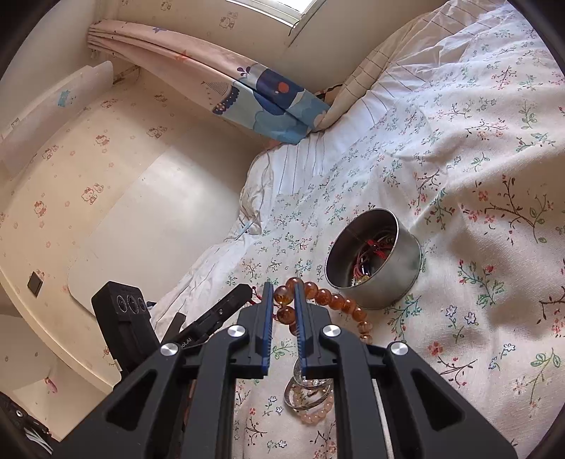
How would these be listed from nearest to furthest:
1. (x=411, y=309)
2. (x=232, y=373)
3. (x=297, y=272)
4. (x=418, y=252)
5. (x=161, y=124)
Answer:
(x=232, y=373), (x=411, y=309), (x=418, y=252), (x=297, y=272), (x=161, y=124)

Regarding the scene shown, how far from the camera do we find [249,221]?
890 millimetres

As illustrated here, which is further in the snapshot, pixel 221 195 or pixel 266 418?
pixel 221 195

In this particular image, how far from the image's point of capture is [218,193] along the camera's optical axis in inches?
42.08

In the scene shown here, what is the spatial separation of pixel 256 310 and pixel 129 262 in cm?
92.0

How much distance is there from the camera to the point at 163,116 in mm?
1062

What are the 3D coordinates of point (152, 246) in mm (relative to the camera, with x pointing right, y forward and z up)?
(-575, 825, -40)

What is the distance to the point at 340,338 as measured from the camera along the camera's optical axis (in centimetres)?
7.4

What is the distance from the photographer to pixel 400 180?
249 mm

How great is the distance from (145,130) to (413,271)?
1390 mm

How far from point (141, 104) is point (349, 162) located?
140.2 cm

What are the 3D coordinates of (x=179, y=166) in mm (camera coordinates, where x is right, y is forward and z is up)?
(-555, 1013, 375)

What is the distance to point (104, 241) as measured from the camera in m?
0.713

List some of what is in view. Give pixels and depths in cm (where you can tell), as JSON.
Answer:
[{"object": "round silver tin", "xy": [374, 261], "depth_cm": 23.2}, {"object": "amber bead bracelet", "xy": [328, 300]}]

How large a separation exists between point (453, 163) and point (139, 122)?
1456mm

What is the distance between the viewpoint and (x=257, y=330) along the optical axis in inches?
3.27

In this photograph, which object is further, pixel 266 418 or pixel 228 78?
pixel 228 78

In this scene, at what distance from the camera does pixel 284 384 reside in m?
0.216
